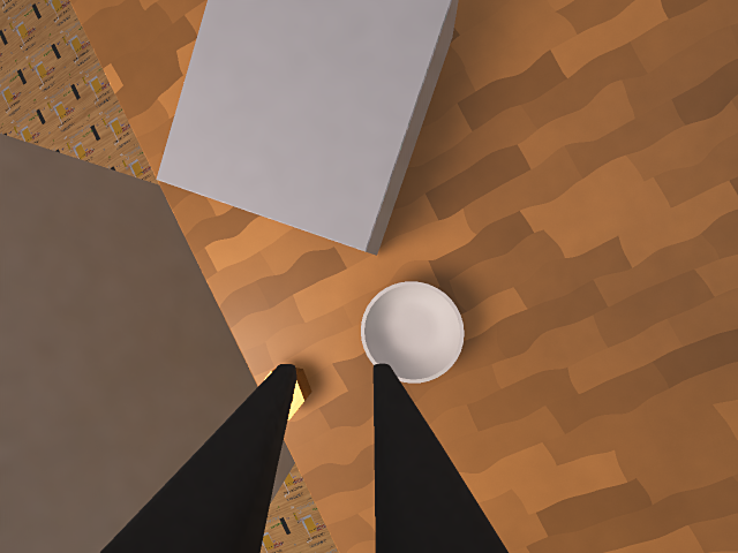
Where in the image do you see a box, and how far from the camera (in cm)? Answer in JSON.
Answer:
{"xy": [308, 108], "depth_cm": 21.5}

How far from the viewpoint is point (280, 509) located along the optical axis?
3.142 feet

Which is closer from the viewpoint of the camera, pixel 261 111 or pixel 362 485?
pixel 261 111

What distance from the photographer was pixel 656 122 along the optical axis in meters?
0.244

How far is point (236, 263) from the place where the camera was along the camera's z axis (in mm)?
296

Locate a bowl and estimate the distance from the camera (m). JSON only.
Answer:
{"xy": [413, 331], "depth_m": 0.270}

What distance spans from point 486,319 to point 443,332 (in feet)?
0.123

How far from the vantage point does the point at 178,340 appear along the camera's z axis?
68.5cm

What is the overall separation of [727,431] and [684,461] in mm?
38

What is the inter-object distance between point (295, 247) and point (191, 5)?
24.8 centimetres

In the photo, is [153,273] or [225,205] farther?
[153,273]

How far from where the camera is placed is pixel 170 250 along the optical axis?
797 millimetres

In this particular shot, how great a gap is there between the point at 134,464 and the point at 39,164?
1.854 feet

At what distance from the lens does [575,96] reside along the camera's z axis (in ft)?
0.824

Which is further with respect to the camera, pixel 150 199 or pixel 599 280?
pixel 150 199

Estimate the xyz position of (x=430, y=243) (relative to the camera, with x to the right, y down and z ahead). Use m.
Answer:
(0.053, -0.028, 0.270)

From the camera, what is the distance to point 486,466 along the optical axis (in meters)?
0.269

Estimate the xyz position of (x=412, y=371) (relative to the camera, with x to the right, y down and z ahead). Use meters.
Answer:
(0.036, 0.079, 0.261)

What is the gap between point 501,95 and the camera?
0.850 ft
